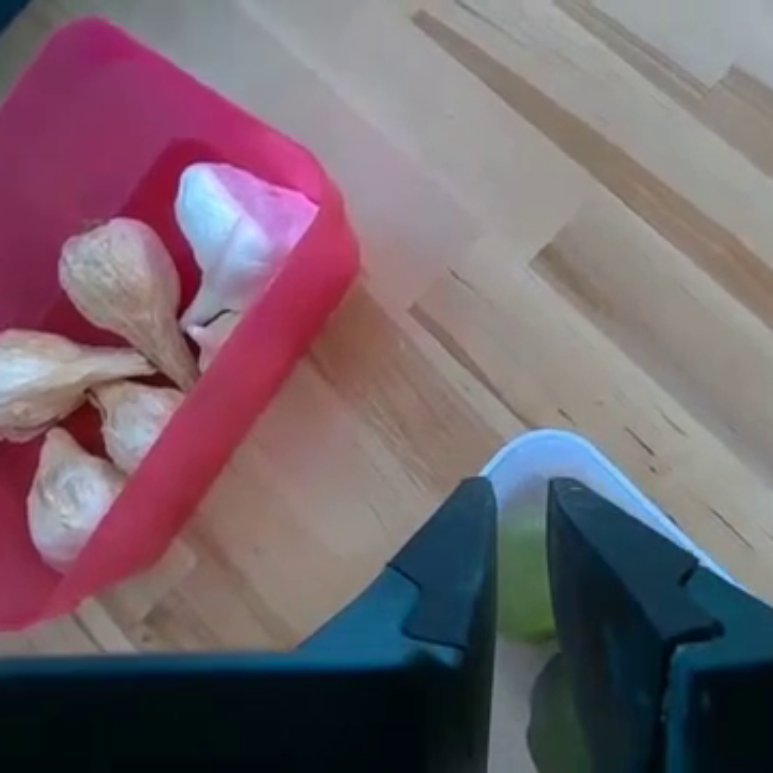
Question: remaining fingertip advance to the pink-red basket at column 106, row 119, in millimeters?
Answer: about 194mm

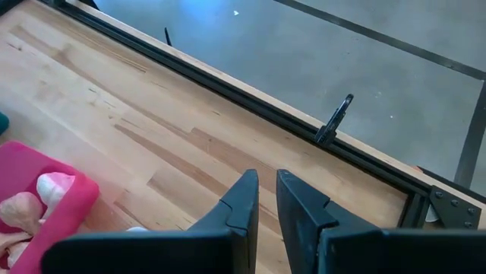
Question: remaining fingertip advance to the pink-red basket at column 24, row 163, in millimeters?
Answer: about 212mm

